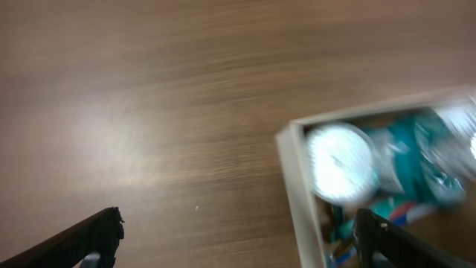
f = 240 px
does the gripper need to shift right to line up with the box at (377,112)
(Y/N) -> Y.
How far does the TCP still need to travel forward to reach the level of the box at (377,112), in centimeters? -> 15.1cm.
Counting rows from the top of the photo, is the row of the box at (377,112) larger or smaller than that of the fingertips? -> Smaller.
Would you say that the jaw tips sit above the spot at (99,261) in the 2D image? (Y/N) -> Y.
